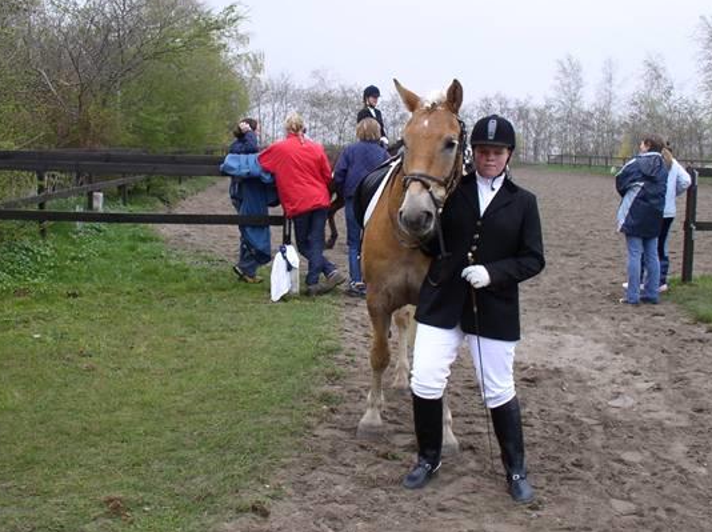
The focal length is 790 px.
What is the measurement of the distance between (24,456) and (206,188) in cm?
2327

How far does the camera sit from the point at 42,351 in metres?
6.19

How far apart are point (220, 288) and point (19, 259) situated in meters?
2.54

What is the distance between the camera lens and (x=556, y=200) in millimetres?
24469

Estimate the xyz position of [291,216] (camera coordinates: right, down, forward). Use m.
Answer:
(-0.72, -0.55, 8.68)

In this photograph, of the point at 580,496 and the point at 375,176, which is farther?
the point at 375,176

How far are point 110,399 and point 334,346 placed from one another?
2.08 meters

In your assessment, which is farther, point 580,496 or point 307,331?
point 307,331

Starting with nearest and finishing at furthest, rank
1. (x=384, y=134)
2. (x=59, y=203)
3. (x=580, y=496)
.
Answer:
1. (x=580, y=496)
2. (x=384, y=134)
3. (x=59, y=203)

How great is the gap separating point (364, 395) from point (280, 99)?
4992 cm

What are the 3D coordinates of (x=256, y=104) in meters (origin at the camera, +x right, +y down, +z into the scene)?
(-6.45, -10.47, 50.43)

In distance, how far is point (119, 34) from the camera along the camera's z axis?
2078cm

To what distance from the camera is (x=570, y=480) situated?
4269 millimetres

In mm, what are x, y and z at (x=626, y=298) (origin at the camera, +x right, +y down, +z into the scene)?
(3045, 357, 8994)

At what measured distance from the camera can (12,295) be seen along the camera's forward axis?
26.5 feet

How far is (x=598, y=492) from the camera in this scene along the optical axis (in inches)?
163

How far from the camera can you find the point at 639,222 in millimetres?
8701

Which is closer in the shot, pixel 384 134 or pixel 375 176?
pixel 375 176

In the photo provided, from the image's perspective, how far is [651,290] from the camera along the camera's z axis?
8937 millimetres

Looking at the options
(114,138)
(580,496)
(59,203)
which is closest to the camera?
(580,496)

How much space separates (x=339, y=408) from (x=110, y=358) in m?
2.06

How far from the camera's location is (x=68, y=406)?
5035 millimetres

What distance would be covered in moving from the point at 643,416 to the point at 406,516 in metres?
2.32
